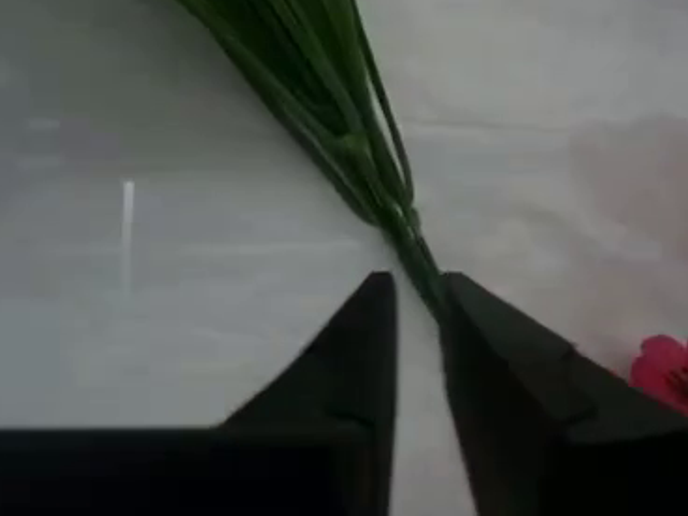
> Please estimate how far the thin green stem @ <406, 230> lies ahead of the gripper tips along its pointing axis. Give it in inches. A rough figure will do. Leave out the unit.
2
